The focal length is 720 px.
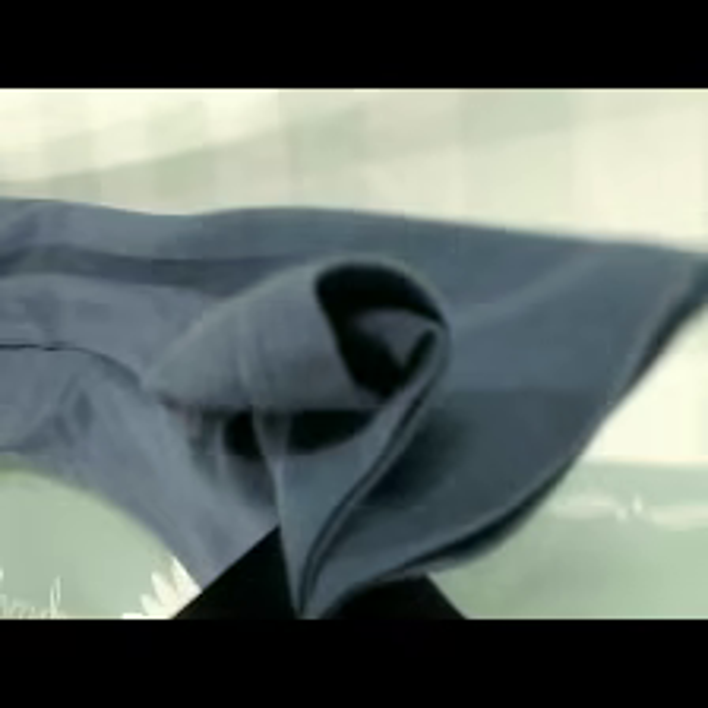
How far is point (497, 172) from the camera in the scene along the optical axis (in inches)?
10.06

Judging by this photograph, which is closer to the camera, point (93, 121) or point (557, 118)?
point (557, 118)

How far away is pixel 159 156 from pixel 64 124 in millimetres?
68

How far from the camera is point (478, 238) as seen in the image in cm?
26.1

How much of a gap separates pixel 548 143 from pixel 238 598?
0.19m

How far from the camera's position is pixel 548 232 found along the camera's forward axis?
252mm

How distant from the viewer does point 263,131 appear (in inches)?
12.04

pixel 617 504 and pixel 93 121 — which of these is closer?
pixel 617 504

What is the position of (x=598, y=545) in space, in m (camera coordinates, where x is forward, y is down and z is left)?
(0.266, 0.056, -0.107)

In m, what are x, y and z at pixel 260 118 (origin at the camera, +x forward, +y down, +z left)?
(0.305, -0.116, 0.020)

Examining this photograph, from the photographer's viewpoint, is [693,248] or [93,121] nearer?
[693,248]

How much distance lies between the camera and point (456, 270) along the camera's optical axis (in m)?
0.26

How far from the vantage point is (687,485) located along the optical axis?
245 millimetres

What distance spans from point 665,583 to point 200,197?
24.7 cm

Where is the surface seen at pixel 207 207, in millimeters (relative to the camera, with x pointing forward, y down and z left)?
(332, -86, 46)

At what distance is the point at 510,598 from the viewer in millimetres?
292

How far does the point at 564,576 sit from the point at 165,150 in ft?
0.83

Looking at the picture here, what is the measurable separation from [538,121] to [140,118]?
0.19m

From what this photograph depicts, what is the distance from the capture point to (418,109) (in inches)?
10.48

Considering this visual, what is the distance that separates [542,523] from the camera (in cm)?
27.7

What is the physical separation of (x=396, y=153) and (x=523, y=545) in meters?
0.16
